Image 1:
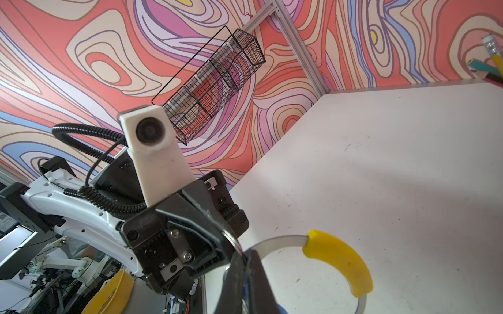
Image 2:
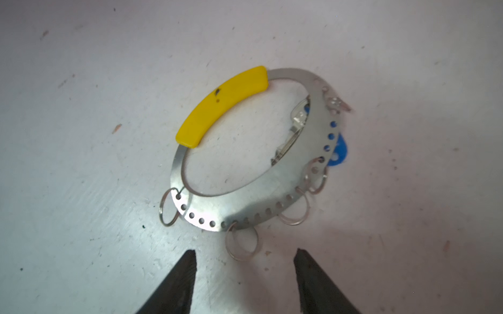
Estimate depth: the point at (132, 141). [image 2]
Estimated at 0.138 meters.
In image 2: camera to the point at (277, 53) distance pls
It's roughly 0.149 meters from the lens.
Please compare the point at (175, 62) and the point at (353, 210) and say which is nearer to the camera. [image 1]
the point at (353, 210)
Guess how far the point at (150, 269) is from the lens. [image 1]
Estimated at 0.150 meters.
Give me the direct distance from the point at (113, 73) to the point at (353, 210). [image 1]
About 0.766 meters, straight-line.
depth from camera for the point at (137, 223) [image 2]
Approximately 0.127 meters.
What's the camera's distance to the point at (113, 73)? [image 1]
0.568 meters, roughly.
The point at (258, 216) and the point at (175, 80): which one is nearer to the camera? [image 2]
The point at (258, 216), I think.
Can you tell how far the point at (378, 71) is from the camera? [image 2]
Its depth is about 0.144 meters.
